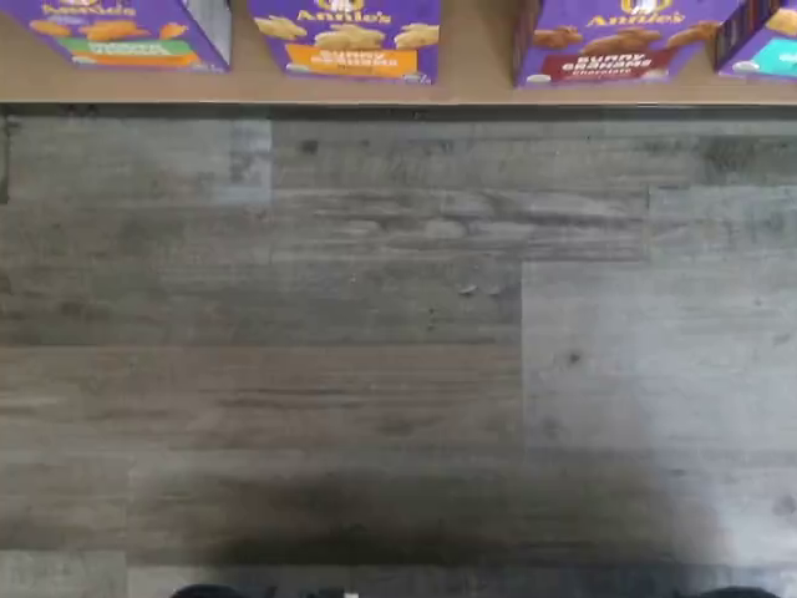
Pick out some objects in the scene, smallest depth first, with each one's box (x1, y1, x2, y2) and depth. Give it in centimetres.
purple snack box: [514, 0, 742, 87], 57.1 cm
purple snack box: [249, 0, 442, 85], 57.8 cm
purple snack box: [0, 0, 232, 71], 59.5 cm
purple snack box: [716, 0, 797, 78], 60.2 cm

